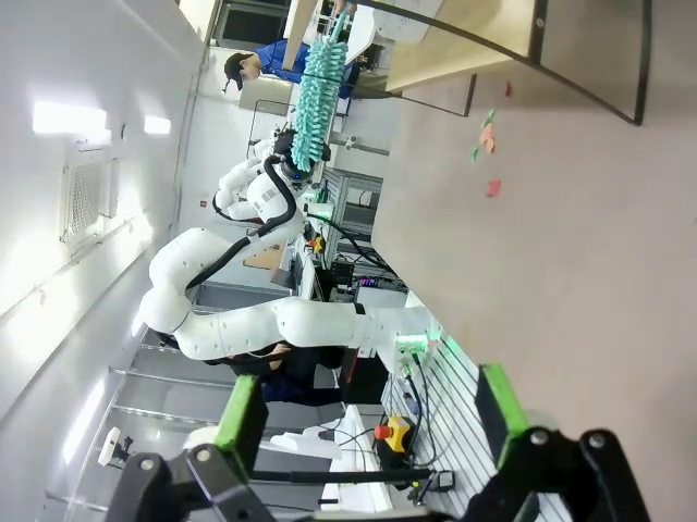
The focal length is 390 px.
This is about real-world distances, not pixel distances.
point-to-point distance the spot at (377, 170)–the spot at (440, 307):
9.2 feet
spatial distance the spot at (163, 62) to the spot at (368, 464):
14.7 feet
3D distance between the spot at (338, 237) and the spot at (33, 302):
6.8 feet
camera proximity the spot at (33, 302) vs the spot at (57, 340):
the spot at (33, 302)
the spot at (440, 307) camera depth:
2.3 feet
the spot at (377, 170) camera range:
10.9 feet
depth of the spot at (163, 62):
12.1 feet
